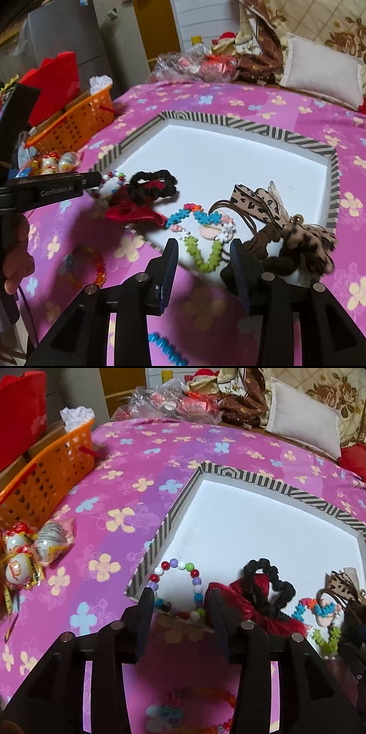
Q: Okay, the point at column 104, row 300 versus the point at column 267, row 194: which one's closer to the camera?
A: The point at column 104, row 300
Q: How far does the point at column 239, row 277 sit from the point at column 149, row 108?
A: 518 mm
Q: Could you work out the distance between the point at column 104, row 300 and the point at column 308, row 252?
A: 141 mm
Q: How far is the point at column 149, row 108 from where the picture was taken?
A: 492 mm
